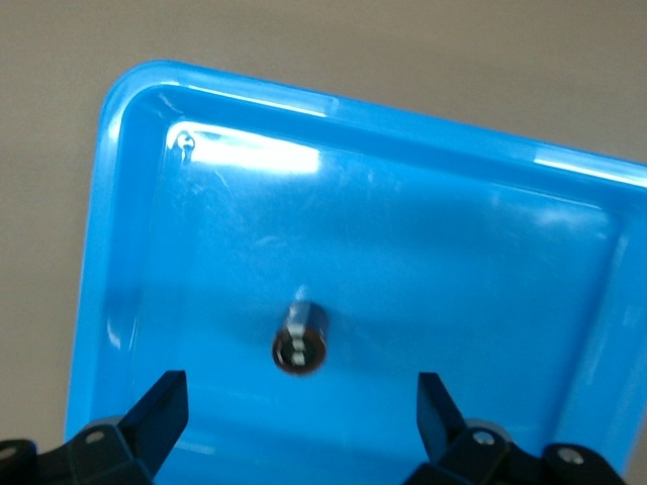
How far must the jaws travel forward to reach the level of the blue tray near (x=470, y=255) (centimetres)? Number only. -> 8.1
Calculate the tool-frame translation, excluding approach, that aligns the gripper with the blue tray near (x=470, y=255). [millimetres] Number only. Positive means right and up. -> [99, 50]
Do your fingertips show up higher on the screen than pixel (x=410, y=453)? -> yes
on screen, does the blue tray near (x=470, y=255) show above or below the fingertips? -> above
